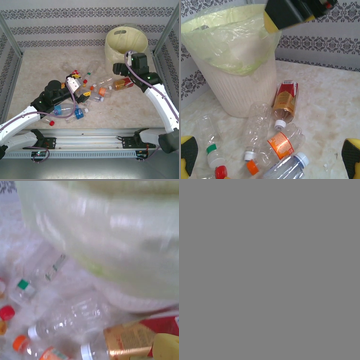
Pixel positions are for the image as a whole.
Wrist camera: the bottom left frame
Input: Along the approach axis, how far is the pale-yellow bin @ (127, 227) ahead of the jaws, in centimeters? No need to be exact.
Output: approx. 4cm
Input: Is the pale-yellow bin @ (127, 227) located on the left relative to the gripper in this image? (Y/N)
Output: N
